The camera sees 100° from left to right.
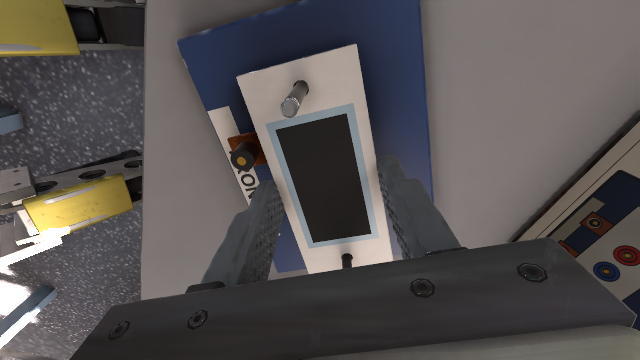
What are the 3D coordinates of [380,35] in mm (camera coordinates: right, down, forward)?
(32, -75, 142)

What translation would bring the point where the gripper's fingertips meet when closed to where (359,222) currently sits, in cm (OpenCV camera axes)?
(1.9, 2.3, 0.6)

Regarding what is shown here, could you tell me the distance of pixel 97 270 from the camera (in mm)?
1338

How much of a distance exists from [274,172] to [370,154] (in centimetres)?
5.2

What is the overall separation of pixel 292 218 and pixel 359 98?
0.255 ft

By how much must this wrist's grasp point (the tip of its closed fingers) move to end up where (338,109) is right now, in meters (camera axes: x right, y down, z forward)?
(0.004, -0.035, -0.024)

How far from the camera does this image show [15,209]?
13.86 inches

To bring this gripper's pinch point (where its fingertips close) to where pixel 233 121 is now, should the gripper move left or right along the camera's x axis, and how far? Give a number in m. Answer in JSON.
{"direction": "left", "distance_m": 0.057}

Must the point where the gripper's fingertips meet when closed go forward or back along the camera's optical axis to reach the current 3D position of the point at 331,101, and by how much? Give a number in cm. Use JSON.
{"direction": "back", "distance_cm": 2.5}

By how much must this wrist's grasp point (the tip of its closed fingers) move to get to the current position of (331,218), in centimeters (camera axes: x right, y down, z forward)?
(0.2, 2.1, 0.6)

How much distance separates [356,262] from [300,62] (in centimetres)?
12.2

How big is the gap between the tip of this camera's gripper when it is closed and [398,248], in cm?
9.3

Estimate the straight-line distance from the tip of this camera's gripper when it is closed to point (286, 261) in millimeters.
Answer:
98

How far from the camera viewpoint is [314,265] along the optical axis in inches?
6.97

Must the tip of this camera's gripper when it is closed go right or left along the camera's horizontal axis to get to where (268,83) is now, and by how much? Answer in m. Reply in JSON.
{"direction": "left", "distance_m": 0.028}

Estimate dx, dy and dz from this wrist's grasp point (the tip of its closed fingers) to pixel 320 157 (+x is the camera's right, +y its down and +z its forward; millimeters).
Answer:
(-4, -14, -12)

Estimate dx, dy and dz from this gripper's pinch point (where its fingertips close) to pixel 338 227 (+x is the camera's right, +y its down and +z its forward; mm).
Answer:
(6, 26, 9)

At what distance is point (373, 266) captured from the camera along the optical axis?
0.063 metres

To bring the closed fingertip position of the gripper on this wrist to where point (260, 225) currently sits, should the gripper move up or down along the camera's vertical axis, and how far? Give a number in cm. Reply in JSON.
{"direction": "down", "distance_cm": 1.8}

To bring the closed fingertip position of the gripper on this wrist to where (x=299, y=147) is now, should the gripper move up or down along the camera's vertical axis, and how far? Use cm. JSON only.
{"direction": "up", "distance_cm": 1.9}
